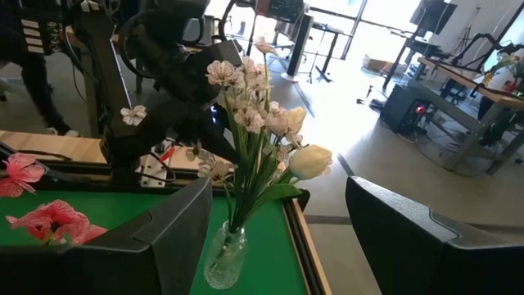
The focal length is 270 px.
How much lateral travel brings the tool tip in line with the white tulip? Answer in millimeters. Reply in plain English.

From here, 41 millimetres to the right.

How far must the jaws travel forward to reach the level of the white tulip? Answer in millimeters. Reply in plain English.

153 millimetres in the pointing direction.

